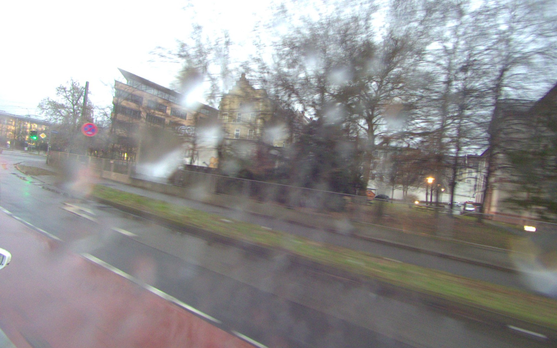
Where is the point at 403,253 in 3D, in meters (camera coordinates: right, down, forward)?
(3.23, 1.82, 7.50)

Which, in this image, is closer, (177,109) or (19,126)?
(177,109)

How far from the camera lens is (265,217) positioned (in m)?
10.9

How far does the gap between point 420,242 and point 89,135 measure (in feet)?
46.9

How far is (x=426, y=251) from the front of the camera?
798 centimetres

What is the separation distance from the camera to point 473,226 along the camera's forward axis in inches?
797

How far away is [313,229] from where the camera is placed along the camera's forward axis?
31.4 feet

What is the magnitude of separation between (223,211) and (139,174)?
27.8 ft

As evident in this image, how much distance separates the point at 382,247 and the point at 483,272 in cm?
229

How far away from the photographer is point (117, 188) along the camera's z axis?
49.9 ft

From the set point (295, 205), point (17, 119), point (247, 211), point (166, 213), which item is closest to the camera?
point (166, 213)

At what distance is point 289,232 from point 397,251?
118 inches

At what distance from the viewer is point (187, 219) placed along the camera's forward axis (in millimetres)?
8503

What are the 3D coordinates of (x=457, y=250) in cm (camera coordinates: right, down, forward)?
(470, 175, 759)

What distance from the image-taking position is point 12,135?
1107 inches

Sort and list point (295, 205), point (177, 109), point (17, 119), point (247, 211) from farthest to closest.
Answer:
point (17, 119)
point (177, 109)
point (247, 211)
point (295, 205)

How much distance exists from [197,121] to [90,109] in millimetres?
4981

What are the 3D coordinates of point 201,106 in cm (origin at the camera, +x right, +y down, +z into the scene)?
(-440, -406, 1606)

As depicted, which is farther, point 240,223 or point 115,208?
point 115,208

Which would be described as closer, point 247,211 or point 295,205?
point 295,205

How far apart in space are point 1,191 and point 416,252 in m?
13.3

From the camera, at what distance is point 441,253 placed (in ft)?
25.5

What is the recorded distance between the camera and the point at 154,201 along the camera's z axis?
11.1 metres
